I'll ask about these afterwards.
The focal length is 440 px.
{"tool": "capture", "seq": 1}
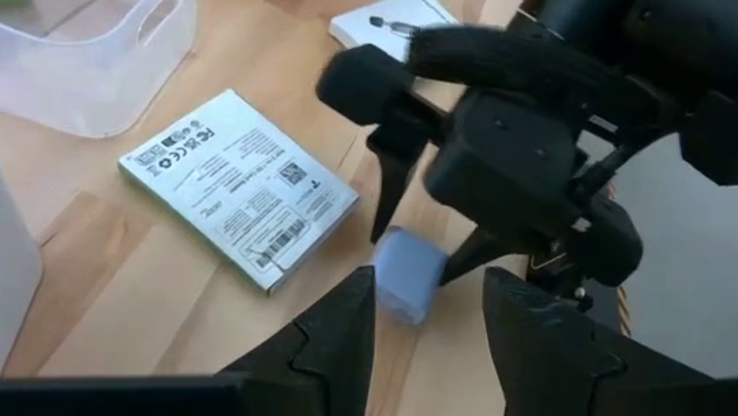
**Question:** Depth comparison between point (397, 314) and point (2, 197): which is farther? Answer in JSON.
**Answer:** {"value": "point (397, 314)"}

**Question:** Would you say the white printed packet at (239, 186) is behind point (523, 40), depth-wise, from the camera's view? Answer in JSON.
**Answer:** {"value": true}

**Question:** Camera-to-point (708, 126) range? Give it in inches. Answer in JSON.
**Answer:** {"value_in": 5.7}

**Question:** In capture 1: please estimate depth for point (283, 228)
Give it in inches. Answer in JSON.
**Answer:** {"value_in": 9.9}

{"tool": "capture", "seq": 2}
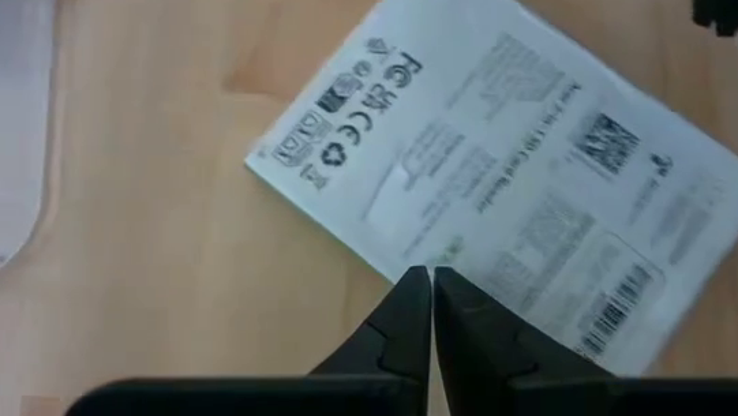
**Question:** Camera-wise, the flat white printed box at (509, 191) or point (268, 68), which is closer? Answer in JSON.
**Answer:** {"value": "flat white printed box at (509, 191)"}

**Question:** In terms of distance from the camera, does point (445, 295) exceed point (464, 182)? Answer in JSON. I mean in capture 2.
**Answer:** {"value": false}

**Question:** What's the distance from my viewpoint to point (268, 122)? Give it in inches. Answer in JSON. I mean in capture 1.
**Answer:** {"value_in": 11.2}

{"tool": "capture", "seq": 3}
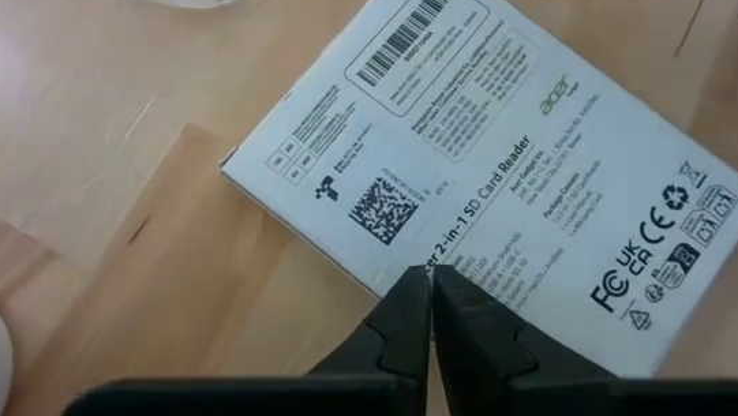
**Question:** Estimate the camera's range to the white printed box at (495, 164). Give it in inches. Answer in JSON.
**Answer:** {"value_in": 4.2}

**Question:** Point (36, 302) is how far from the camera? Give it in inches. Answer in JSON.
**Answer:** {"value_in": 4.2}

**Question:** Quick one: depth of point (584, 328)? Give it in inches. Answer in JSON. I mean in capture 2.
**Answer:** {"value_in": 4.2}

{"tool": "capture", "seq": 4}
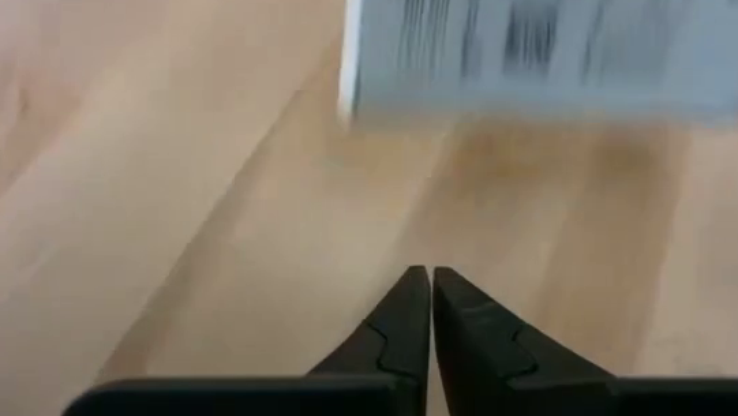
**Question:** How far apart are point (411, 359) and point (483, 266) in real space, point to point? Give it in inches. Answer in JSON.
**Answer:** {"value_in": 2.8}

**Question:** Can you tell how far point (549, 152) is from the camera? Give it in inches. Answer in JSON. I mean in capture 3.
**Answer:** {"value_in": 4.2}

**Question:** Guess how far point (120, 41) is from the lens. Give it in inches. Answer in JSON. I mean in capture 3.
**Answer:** {"value_in": 4.4}

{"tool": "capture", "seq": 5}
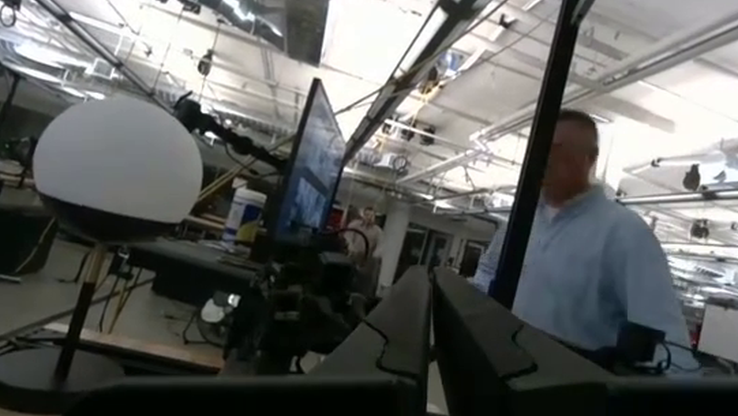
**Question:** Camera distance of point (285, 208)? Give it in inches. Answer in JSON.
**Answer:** {"value_in": 40.5}

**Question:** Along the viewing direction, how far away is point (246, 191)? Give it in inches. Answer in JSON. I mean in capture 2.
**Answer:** {"value_in": 5.3}

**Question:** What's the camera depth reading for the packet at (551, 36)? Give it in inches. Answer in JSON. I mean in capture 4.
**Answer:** {"value_in": 4.0}

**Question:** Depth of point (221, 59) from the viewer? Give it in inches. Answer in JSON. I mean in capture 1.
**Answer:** {"value_in": 13.0}

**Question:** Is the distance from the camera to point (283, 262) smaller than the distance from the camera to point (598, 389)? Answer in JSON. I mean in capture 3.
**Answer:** {"value": false}

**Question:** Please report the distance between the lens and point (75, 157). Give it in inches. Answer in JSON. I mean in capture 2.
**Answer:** {"value_in": 5.5}

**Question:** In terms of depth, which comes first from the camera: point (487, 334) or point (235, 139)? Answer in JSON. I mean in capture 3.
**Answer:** {"value": "point (487, 334)"}

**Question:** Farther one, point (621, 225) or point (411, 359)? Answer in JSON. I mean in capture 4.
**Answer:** {"value": "point (621, 225)"}

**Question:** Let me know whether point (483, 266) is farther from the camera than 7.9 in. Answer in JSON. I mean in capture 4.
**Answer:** {"value": false}

